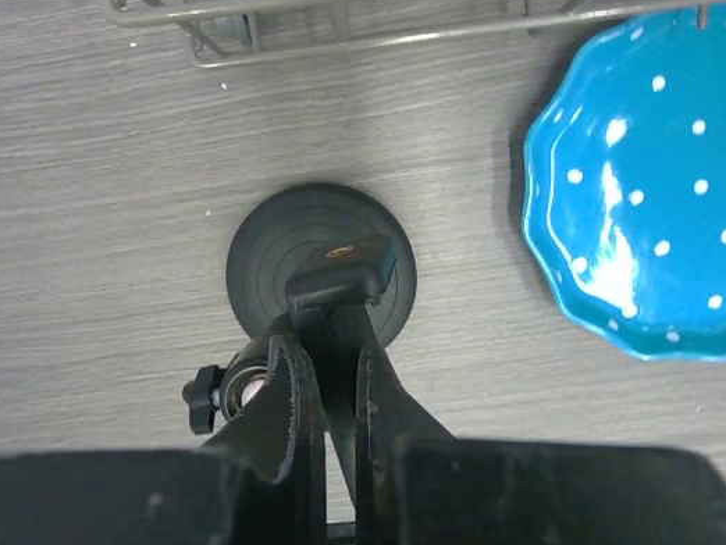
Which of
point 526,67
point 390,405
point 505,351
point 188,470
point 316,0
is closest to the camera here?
point 188,470

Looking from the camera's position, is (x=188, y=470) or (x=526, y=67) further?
(x=526, y=67)

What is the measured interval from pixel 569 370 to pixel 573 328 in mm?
27

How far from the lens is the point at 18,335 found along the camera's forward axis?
0.341 m

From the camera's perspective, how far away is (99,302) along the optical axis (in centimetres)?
33.5

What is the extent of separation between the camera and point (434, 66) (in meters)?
0.302

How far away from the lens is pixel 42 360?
13.56 inches

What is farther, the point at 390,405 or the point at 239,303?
the point at 239,303

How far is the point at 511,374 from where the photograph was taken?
338 millimetres

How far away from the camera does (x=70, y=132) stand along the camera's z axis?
0.315 m

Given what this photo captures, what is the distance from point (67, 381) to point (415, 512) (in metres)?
0.374

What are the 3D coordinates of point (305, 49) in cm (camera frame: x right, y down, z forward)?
(-3.1, -11.9, 29.2)

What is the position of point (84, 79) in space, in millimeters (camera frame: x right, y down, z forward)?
(-159, -110, 308)

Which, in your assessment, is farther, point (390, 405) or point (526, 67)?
point (526, 67)

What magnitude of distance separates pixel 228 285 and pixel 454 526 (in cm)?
30.4

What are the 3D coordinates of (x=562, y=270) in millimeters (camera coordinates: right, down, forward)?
(113, -1, 310)

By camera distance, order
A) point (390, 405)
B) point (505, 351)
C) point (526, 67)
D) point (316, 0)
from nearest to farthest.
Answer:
1. point (390, 405)
2. point (316, 0)
3. point (526, 67)
4. point (505, 351)

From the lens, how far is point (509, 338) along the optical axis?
13.13 inches

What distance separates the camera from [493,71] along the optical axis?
11.89 inches

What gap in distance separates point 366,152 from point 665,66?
16.4 centimetres

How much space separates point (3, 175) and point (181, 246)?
4.50 inches

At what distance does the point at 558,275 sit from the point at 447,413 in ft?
0.362

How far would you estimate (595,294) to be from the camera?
31.8 cm
